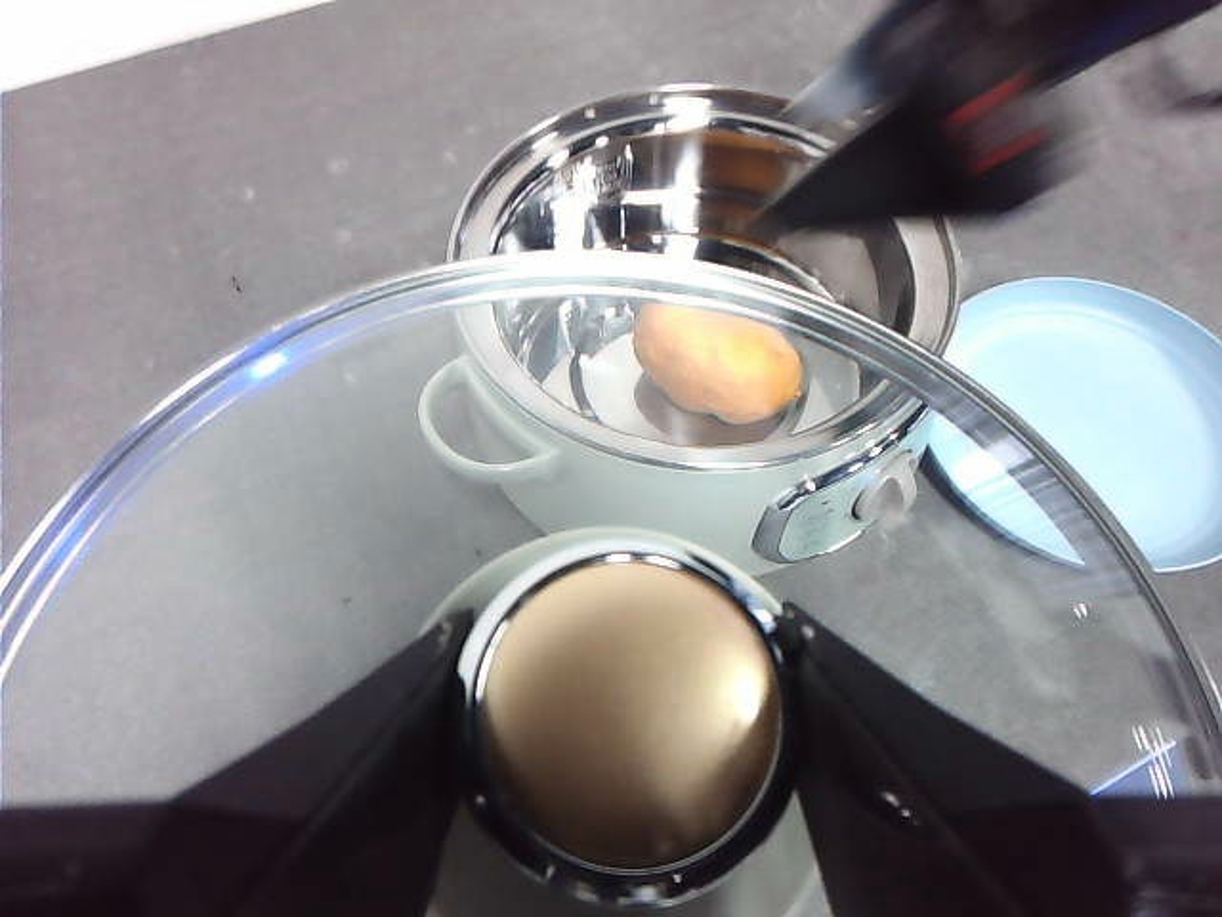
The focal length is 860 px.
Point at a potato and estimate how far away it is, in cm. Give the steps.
Position in the image: (732, 367)
Endpoints: (634, 345), (801, 386)
Apparent size = √((801 - 634)² + (386 - 345)²) = 172 px
Actual size ≈ 8.8 cm
Depth = focal length · actual size / apparent size = 860 · 8.8 / 172 = 44.0 cm
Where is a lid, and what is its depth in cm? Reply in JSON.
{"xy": [273, 533], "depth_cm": 48.7}
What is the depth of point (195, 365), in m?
0.55
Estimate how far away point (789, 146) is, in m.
0.47
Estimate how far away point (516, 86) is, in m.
0.68
